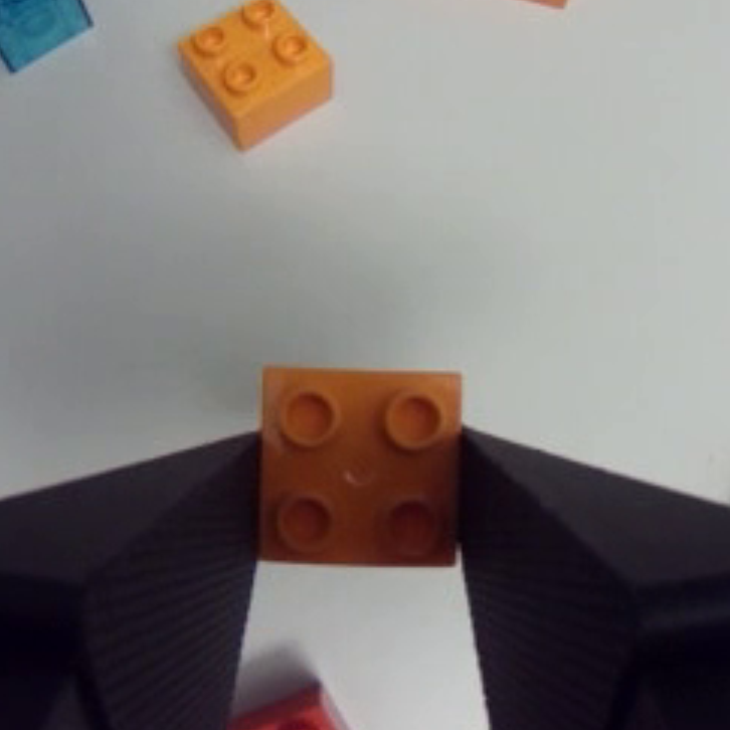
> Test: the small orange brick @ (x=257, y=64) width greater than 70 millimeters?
No.
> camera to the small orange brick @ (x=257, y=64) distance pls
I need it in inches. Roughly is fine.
7 inches.
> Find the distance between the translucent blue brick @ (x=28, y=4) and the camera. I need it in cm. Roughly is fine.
18 centimeters.
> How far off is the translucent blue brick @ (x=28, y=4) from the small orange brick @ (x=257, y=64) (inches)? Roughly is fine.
3 inches.
